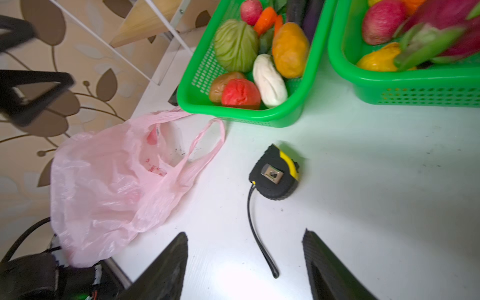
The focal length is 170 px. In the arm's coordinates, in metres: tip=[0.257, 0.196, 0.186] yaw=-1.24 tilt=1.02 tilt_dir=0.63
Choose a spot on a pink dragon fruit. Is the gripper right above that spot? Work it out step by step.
Pink dragon fruit: at (440, 30)
Going straight down, the gripper lands at: (298, 239)
Offset right in the image ≈ 0.187 m
Offset up in the image ≈ 0.178 m
Image right, in the arm's axes = (cos(yaw), sin(yaw)) = (cos(-1.24), sin(-1.24)) = (0.325, -0.946)
Image up, in the arm's axes = (-sin(yaw), cos(yaw)) = (0.946, 0.325)
Move = offset right × image right + offset up × image up = 0.187 × (0.325, -0.946) + 0.178 × (0.946, 0.325) = (0.229, -0.119) m
Target = tip + move = (0.257, 0.196) + (0.229, -0.119) = (0.486, 0.077) m
Length of the move = √(0.229² + (-0.119)²) = 0.258 m
Lined up (within 0.02 m)? 0.258 ≥ 0.02, so no
